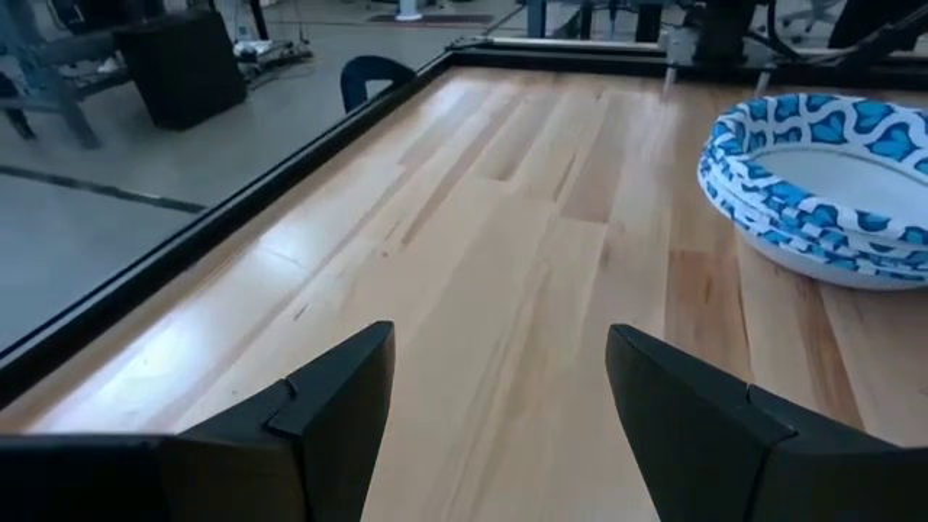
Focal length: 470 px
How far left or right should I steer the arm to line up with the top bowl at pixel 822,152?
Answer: right by 0.254 m
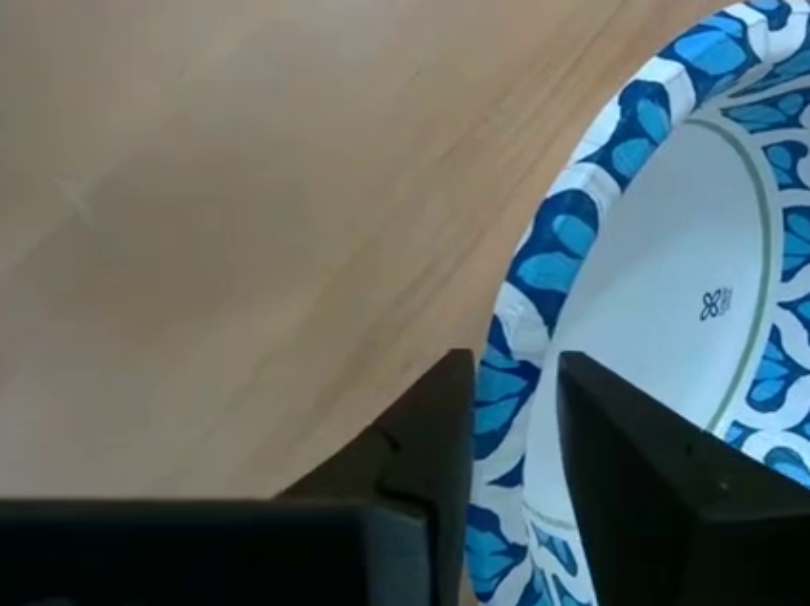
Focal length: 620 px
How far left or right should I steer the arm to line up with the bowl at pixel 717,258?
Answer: right by 0.063 m
